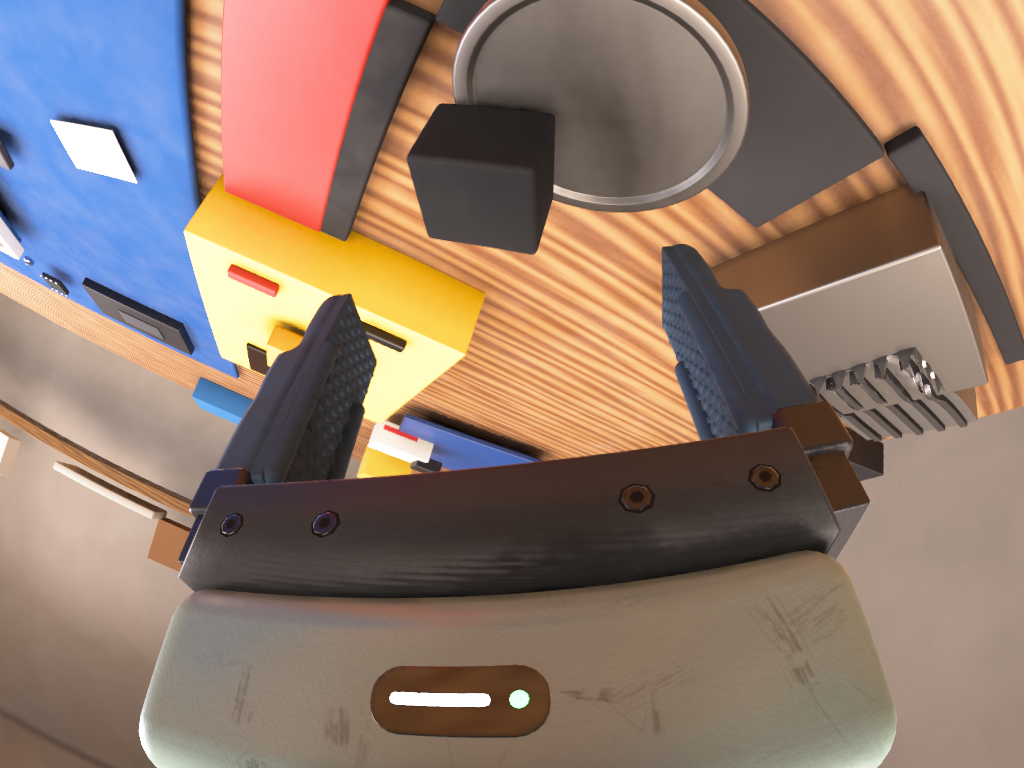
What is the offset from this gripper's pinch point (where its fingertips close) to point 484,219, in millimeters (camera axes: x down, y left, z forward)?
(-29, 8, 2)

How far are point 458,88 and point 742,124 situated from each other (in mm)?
89

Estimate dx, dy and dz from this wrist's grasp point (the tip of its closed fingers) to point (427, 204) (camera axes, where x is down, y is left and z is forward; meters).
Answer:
(-0.034, 0.026, 0.001)

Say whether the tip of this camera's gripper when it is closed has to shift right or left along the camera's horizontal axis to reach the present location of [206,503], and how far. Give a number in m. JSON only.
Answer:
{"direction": "left", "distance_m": 0.059}

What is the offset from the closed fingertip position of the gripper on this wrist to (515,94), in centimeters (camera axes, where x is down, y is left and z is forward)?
(-6.8, -0.2, -1.2)

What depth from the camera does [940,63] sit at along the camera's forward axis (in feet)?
0.363

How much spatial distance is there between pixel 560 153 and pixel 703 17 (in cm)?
7.1

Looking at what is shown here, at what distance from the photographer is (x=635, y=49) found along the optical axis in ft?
0.373

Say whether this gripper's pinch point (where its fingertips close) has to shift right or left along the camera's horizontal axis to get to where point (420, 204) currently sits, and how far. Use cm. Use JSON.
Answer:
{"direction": "left", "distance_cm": 2.9}

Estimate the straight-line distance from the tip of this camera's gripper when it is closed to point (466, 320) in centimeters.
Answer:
20.5

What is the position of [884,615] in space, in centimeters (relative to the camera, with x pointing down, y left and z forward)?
(56.4, -90.7, 87.8)

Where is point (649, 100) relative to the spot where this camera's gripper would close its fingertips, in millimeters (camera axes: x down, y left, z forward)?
(-61, -42, -23)

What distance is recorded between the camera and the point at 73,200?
1.112 feet

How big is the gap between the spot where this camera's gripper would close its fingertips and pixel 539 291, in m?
0.202

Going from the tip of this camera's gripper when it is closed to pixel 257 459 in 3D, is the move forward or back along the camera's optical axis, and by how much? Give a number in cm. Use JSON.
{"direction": "back", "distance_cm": 5.7}

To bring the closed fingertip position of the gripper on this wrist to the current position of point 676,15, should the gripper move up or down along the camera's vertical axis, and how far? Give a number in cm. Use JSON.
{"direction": "up", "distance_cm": 7.1}

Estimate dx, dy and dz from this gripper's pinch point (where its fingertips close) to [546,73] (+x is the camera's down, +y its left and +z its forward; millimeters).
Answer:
(-69, -11, -22)

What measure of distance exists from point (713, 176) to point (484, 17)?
0.289 ft

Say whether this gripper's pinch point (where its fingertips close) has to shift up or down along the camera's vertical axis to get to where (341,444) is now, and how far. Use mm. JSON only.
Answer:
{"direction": "down", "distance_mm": 40}

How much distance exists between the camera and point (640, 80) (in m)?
0.123
